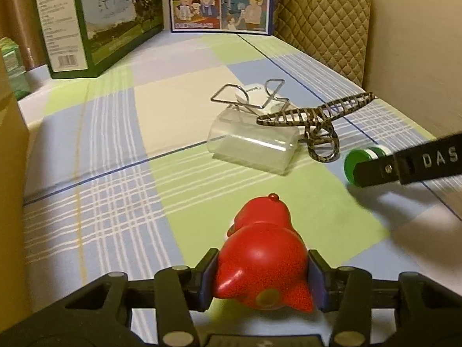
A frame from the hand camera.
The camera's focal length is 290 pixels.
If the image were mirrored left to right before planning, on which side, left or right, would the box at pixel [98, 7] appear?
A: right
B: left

A: right

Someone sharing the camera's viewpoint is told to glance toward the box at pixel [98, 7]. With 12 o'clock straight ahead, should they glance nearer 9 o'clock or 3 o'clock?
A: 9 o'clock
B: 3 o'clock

A: 9 o'clock

